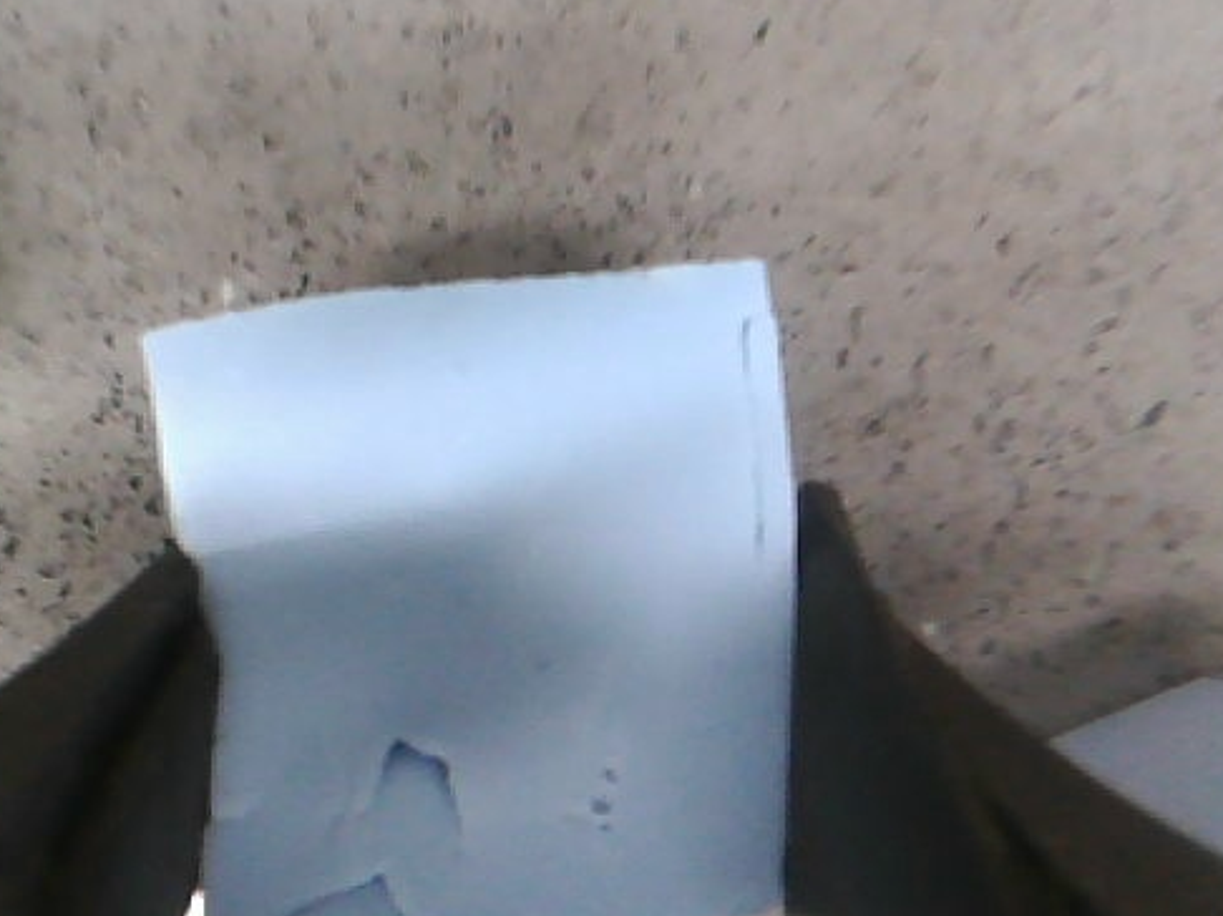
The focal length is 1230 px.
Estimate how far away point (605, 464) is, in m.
0.111
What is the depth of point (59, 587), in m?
0.190
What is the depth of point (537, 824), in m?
0.114
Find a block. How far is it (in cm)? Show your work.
Location: (484, 514)
Endpoints: (220, 644), (791, 590)
Apparent span = √((791 − 220)² + (644 − 590)²) = 574 px
True span ≈ 5.2 cm
Depth = focal length × true span ÷ apparent span = 1230 × 5.2 ÷ 574 = 11.1 cm
